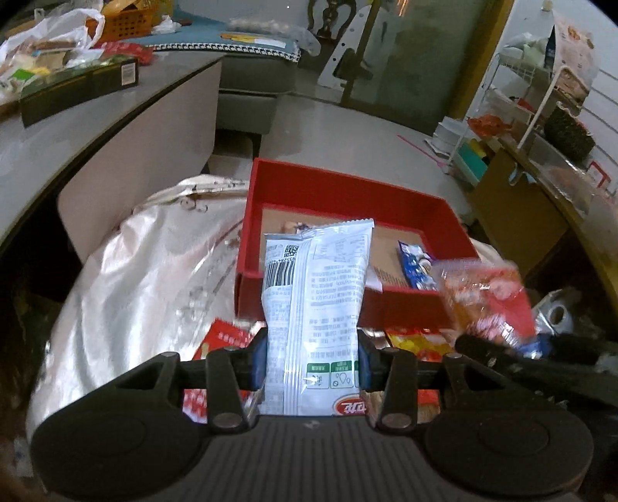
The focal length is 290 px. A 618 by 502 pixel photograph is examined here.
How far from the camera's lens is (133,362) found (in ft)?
0.677

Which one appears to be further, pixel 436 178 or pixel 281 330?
pixel 436 178

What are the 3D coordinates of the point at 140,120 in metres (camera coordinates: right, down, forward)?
(-0.224, -0.195, 0.293)

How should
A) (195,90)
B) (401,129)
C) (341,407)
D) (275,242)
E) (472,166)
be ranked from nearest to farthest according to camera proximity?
(341,407), (275,242), (195,90), (472,166), (401,129)

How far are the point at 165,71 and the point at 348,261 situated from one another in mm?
493

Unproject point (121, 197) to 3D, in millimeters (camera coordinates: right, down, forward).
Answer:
(-242, -92, 301)

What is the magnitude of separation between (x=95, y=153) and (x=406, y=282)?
0.393 metres

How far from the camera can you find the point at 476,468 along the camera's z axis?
0.039m

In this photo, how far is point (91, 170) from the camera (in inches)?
8.63

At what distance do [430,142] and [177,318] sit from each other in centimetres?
177.7

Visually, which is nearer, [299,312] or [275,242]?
[299,312]

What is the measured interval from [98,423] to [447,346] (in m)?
0.316

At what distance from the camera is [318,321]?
13.7 centimetres

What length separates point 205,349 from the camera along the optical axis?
22.7cm

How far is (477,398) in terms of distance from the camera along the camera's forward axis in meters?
0.061

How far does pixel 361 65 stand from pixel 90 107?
69.71 inches

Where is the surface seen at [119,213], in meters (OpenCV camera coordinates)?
(-0.248, -0.072, 0.309)

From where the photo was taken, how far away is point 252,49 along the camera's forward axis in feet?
1.994

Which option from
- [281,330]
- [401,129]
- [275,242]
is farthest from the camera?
[401,129]

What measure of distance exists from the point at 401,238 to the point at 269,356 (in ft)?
1.094

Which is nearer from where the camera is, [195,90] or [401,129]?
[195,90]

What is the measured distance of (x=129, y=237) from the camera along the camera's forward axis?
10.88 inches

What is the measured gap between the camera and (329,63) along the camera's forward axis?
1.799m
